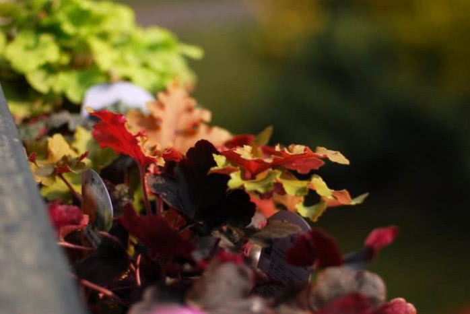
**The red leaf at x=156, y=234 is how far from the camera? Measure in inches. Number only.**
20.8

